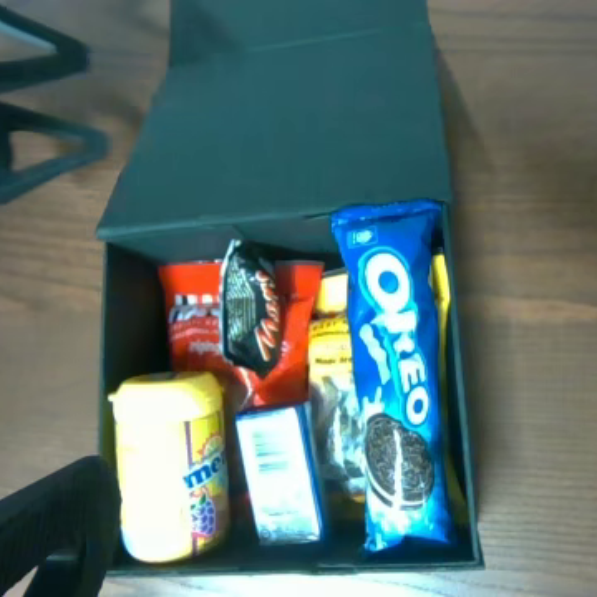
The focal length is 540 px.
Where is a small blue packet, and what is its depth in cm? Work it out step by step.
Position in the image: (383, 232)
Opposite edges: (385, 205), (398, 543)
Apparent size = sqrt((398 - 385)^2 + (543 - 205)^2) = 338 px
Real size ≈ 16.6 cm
Depth = focal length * real size / apparent size = 540 * 16.6 / 338 = 26.5 cm
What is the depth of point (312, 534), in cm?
27.5
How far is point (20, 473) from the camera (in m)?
0.368
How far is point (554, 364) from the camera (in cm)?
33.7
